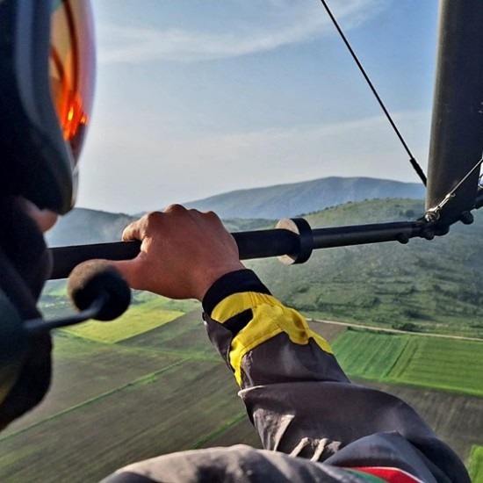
Prompt: What's the length of the vector from the black control bar at pixel (261, 242) to point (32, 61)? (in cm)
Response: 49 centimetres

Prompt: What's the length of the vector from point (166, 240) to point (450, 203)? (in cm)
Response: 66 centimetres

Prompt: Work out whether point (450, 203) or the black control bar at pixel (261, 242) is the more distant one.
Response: Point (450, 203)

Prompt: Hey, which is nearer the camera, point (166, 240) or point (468, 106)?
Response: Point (166, 240)

Prompt: What's the camera depth reading for point (32, 61)? (in cm)
Response: 64 centimetres

